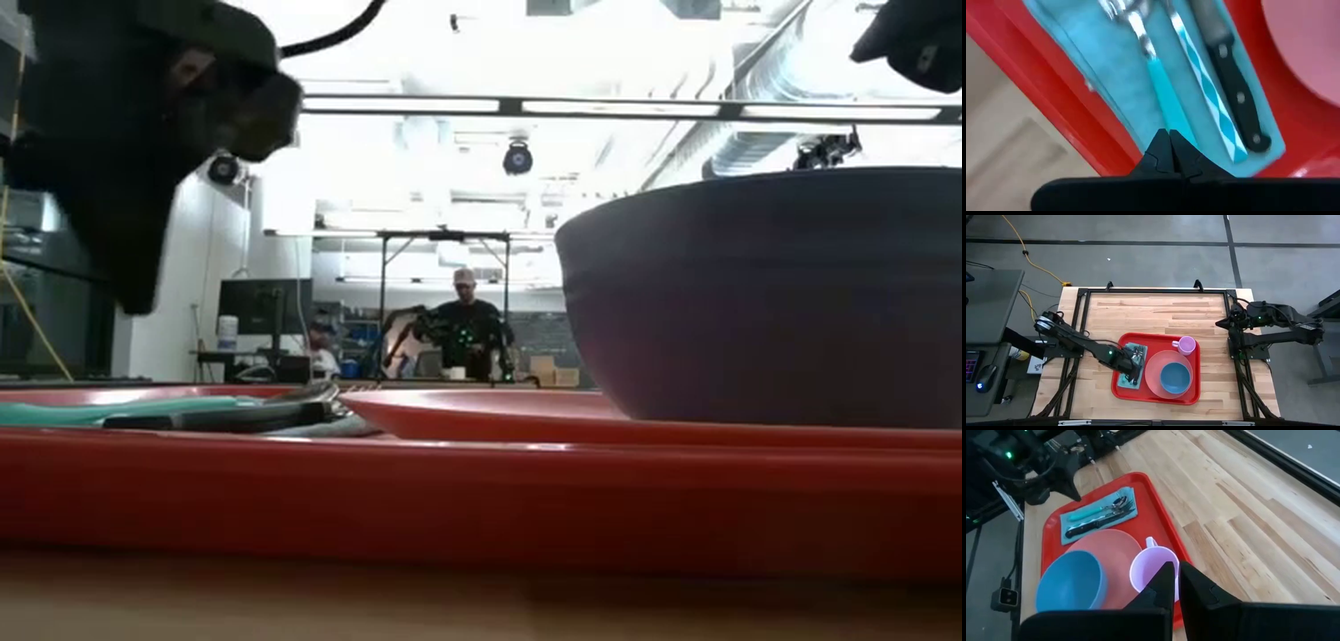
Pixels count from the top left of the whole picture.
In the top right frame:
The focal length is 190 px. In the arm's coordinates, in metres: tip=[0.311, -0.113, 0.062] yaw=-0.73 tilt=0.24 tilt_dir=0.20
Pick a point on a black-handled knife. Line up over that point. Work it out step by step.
Black-handled knife: pixel (1229, 70)
Where the gripper would land: (1157, 119)
Gap right in the image ≈ 0.061 m
Gap up in the image ≈ 0.041 m
Image right, in the arm's axes = (cos(yaw), sin(yaw)) = (cos(-0.73), sin(-0.73)) = (0.745, -0.667)
Image up, in the arm's axes = (-sin(yaw), cos(yaw)) = (0.667, 0.745)
Move = gap right × image right + gap up × image up = 0.061 × (0.745, -0.667) + 0.041 × (0.667, 0.745) = (0.073, -0.010) m
New position = tip + move = (0.311, -0.113) + (0.073, -0.010) = (0.384, -0.123) m
Length of the move = √(0.073² + (-0.010)²) = 0.074 m
Lined up before moving (within 0.02 m)? 0.074 ≥ 0.02, so no
